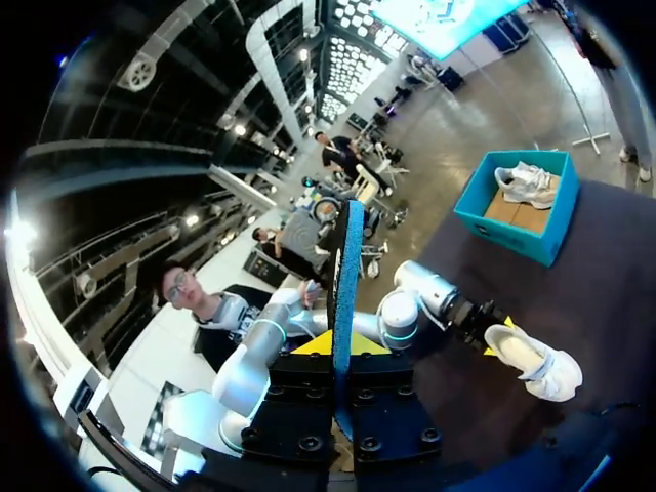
<question>How far from the camera would you say point (x=489, y=125) is, in feet? Answer in a sentence.</question>
<answer>The z-distance from the camera to point (x=489, y=125) is 7 feet.</answer>
<question>How far from point (x=210, y=270) is point (x=505, y=227), in feet? Answer in a sentence.</question>
<answer>The distance of point (x=505, y=227) from point (x=210, y=270) is about 16 feet.</answer>
<question>What's the depth to point (x=254, y=153), in feet? Answer in a sentence.</question>
<answer>Along the camera's viewing axis, point (x=254, y=153) is 22 feet out.</answer>
